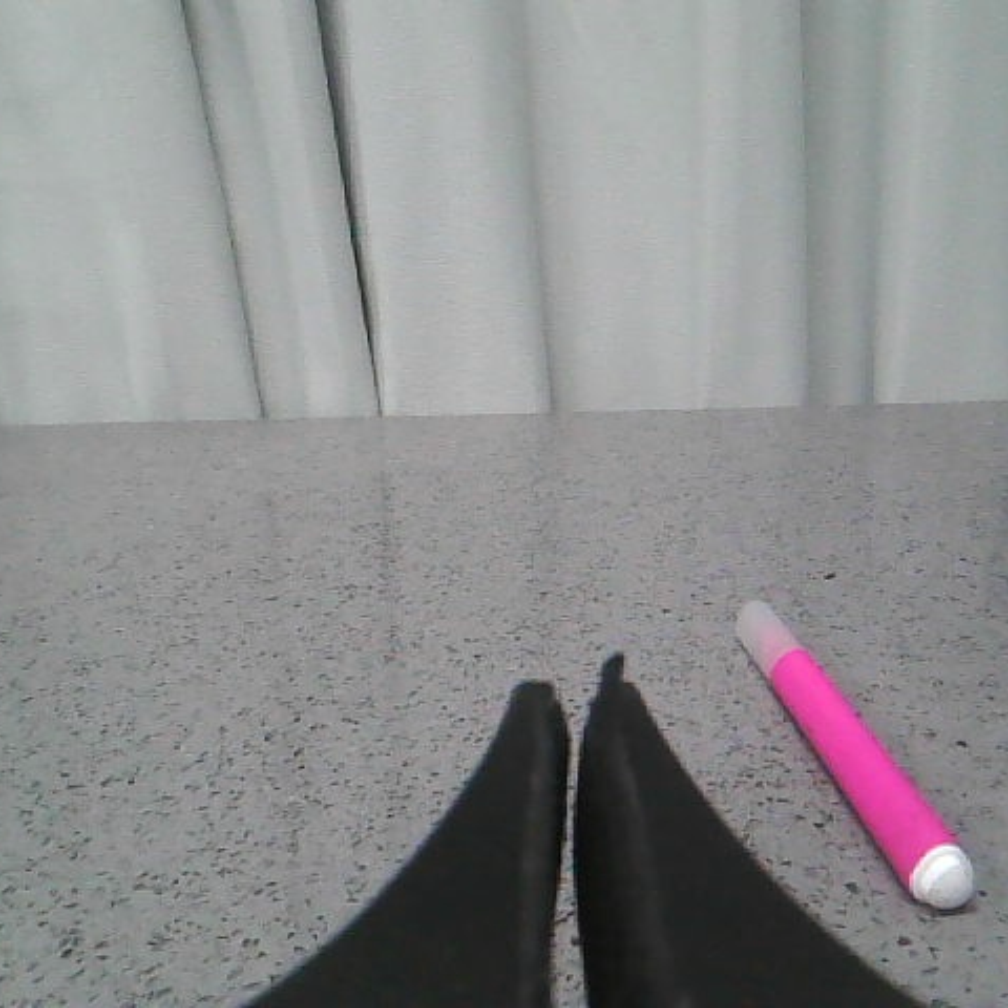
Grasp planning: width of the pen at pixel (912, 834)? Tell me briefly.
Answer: About 0.6 in.
